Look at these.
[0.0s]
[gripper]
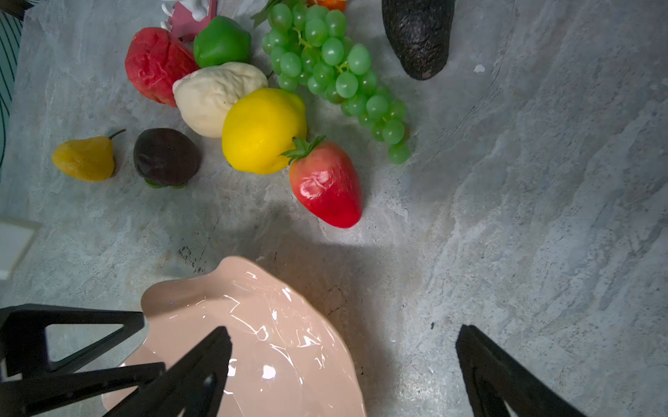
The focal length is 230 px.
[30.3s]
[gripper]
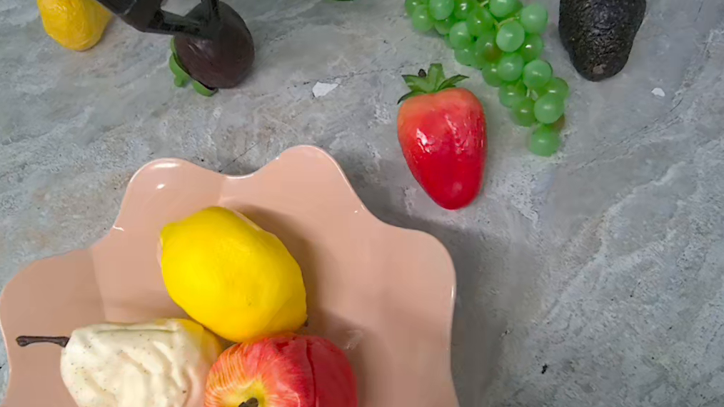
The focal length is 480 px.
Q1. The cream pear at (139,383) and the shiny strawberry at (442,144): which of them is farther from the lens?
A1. shiny strawberry

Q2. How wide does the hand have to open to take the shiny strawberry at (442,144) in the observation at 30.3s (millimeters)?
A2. 54

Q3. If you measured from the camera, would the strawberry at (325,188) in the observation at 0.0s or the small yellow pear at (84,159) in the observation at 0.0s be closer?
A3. strawberry

